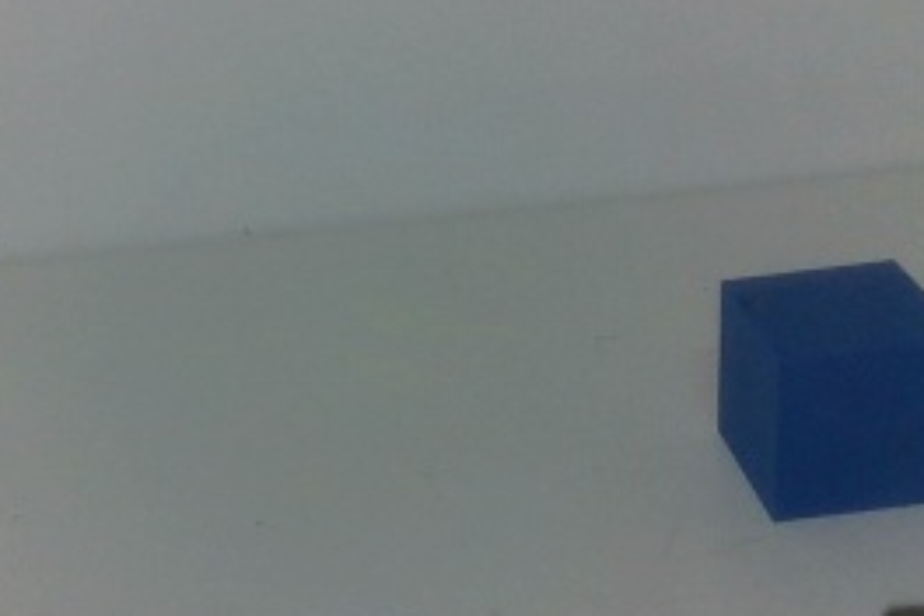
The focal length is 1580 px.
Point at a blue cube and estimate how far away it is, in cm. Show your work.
Position in the image: (841, 344)
Opposite edges: (829, 271), (858, 510)
Span in pixels = sqrt((858 - 829)**2 + (510 - 271)**2) = 241 px
Physical span ~ 6.8 cm
Depth = focal length * physical span / span in pixels = 1580 * 6.8 / 241 = 44.6 cm
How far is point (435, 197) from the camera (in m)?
0.649
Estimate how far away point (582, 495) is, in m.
0.463
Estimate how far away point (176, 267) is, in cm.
64.3
